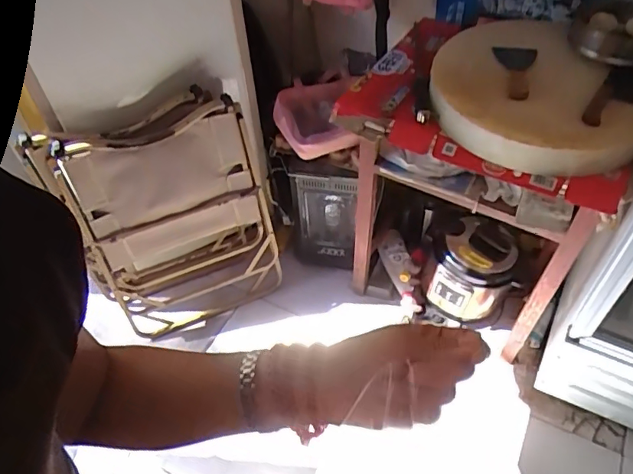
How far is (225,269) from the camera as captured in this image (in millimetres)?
1724

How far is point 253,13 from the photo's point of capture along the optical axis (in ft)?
5.767

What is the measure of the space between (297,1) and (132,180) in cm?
80.5

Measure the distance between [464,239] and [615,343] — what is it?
50.7 cm

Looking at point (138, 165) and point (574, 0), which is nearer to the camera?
point (574, 0)

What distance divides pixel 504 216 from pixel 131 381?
0.996m

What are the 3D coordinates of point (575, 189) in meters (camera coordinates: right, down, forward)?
(0.514, -0.093, 1.014)

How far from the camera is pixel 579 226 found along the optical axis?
1075 millimetres

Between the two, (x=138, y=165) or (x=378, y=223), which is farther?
(x=378, y=223)

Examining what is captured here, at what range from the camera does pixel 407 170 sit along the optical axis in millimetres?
1279

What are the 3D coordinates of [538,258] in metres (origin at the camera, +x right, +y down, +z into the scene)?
(0.774, 0.073, 1.786)

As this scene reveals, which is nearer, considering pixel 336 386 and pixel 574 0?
pixel 336 386

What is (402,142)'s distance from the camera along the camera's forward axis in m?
1.176

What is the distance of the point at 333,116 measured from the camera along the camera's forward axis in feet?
3.981

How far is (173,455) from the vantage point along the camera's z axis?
4.734 feet

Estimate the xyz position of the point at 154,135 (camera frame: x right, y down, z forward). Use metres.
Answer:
(-0.446, -0.280, 1.414)

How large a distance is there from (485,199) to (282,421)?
3.151 feet

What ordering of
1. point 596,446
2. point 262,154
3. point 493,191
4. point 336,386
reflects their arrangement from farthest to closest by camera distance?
point 262,154 > point 596,446 > point 493,191 > point 336,386

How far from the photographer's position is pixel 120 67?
164.7 cm

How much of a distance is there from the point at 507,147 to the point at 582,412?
85.4 centimetres

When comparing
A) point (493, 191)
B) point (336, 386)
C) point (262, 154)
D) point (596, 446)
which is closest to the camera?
point (336, 386)

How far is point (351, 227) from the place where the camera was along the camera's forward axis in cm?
167.9

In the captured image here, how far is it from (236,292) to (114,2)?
988 millimetres
